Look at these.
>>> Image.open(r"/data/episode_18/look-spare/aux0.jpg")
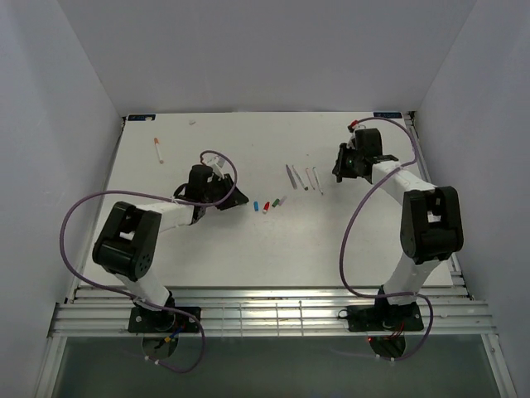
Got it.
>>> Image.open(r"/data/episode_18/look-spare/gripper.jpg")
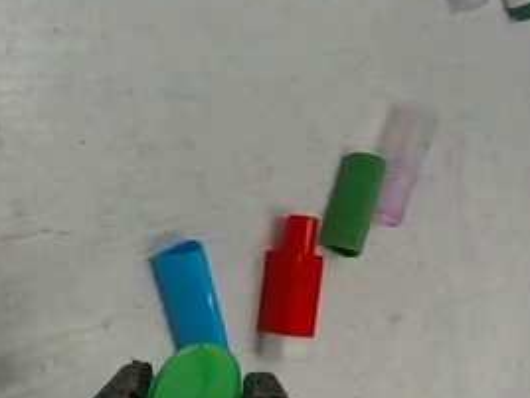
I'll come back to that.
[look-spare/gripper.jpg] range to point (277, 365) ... 0.22 meters.
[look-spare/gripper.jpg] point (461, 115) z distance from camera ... 0.28 meters.
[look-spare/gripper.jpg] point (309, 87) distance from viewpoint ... 0.23 meters.
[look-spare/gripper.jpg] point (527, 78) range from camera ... 0.31 meters.
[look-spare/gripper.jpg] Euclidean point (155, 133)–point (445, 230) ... 0.13 meters.
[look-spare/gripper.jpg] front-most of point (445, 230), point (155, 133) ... Point (155, 133).
